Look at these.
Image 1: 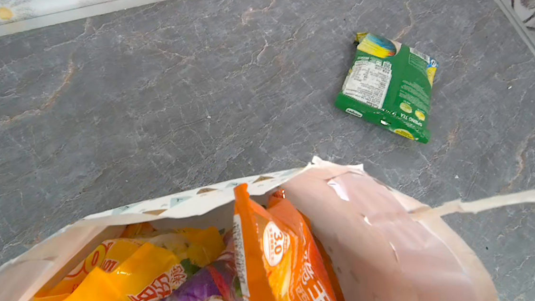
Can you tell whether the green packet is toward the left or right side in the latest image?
right

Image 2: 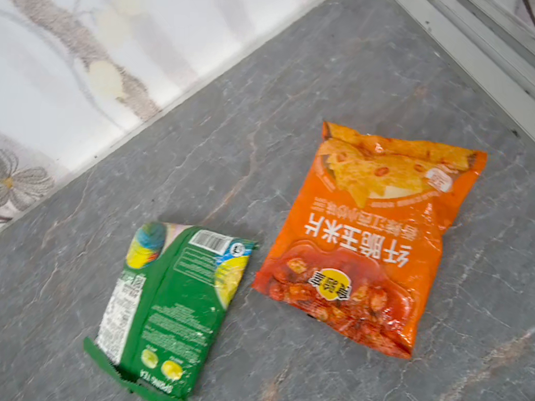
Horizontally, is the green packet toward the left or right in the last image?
left

